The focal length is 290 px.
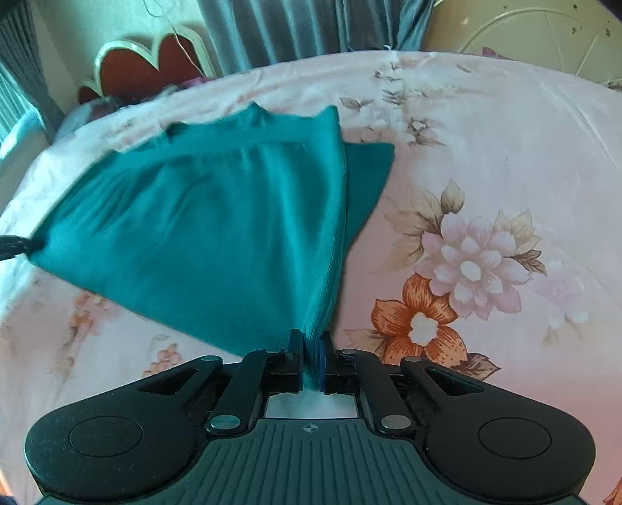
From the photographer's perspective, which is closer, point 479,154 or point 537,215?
point 537,215

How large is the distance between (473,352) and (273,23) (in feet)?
5.491

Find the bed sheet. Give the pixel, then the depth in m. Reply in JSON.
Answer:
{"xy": [486, 175], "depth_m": 0.210}

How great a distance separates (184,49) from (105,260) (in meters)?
1.797

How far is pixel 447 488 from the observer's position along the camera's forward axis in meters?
0.036

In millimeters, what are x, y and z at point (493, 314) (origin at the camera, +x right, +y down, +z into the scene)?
(106, 27, 145)

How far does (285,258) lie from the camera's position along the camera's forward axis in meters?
0.197

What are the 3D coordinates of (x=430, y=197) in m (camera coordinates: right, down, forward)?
(0.093, -0.055, 0.209)

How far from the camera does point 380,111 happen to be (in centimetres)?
29.9

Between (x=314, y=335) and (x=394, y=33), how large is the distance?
5.144 feet

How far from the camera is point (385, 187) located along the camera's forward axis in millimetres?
225

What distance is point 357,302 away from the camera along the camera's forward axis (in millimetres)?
172

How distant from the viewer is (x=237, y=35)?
116.0cm

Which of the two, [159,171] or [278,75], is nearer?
[159,171]

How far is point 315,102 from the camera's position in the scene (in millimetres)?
346

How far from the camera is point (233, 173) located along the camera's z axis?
0.269 m

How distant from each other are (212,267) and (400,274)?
0.132m

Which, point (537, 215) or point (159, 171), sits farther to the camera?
point (159, 171)
